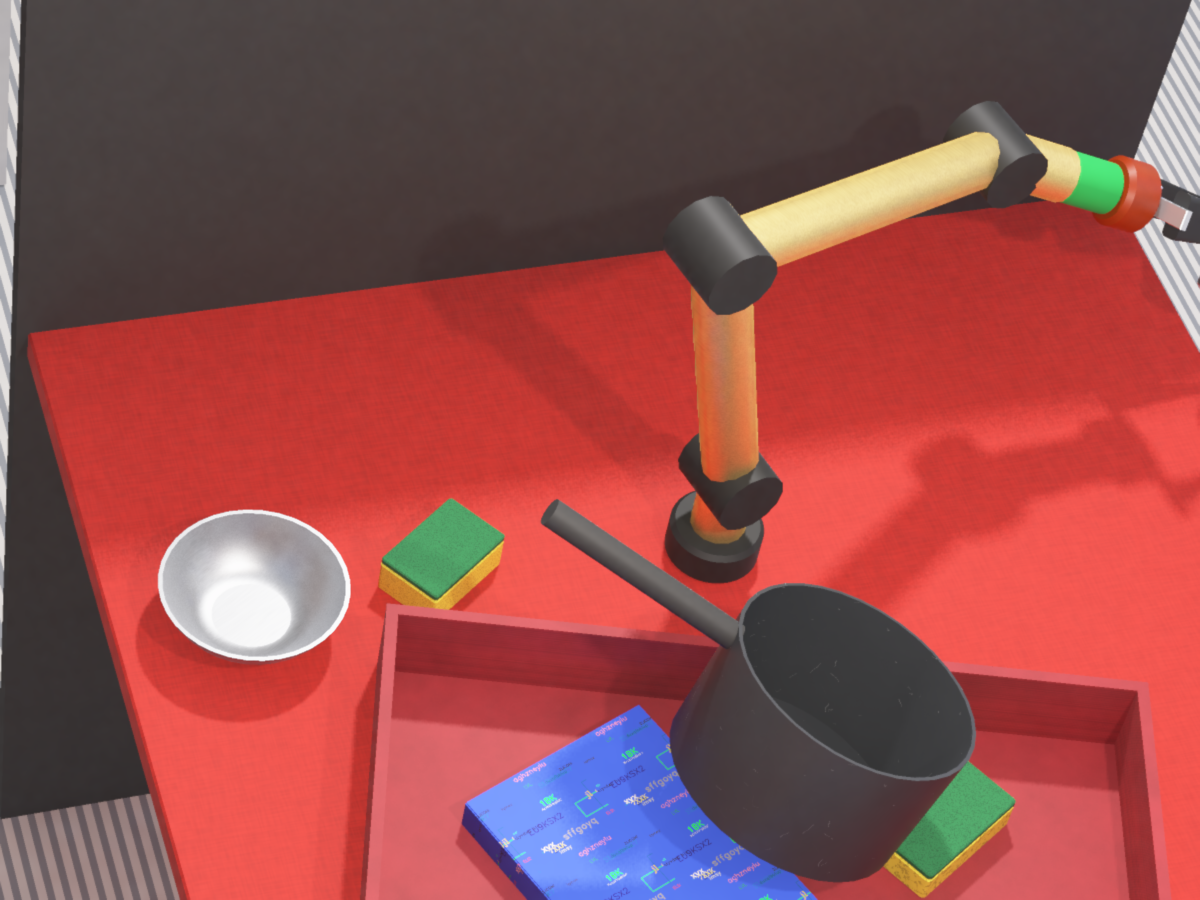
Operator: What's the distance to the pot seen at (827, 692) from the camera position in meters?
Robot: 2.7
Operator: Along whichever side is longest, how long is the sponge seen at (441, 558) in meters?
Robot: 0.1
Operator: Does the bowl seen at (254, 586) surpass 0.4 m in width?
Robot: no
